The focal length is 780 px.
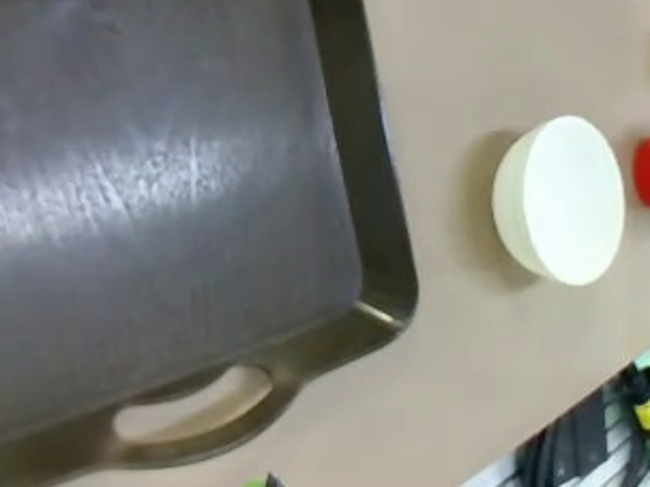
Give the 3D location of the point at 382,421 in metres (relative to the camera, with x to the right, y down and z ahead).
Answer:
(0.035, 0.113, 0.484)

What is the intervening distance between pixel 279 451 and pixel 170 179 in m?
0.167

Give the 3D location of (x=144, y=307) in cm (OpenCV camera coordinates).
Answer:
(-9.1, 3.3, 38.4)

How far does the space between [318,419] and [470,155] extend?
21.3 cm

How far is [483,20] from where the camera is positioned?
0.547 metres

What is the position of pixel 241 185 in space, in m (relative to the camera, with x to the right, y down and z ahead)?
(-0.046, -0.031, 0.421)

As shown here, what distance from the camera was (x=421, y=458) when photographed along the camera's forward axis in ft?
1.634

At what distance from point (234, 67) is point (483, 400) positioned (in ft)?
0.940

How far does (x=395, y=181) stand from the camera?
1.445ft

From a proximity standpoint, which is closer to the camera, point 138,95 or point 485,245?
point 138,95

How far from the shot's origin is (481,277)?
0.536 m

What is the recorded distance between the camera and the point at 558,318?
1.931 feet

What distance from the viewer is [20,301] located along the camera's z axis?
34.3 cm

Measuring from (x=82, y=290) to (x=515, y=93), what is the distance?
356 millimetres

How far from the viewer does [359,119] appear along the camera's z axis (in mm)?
442

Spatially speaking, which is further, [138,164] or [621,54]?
[621,54]

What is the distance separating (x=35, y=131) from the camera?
1.138 ft

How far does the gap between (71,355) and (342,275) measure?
174 mm

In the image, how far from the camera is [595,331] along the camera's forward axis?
617mm

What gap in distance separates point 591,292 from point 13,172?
458mm

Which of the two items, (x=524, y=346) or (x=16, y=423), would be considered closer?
(x=16, y=423)
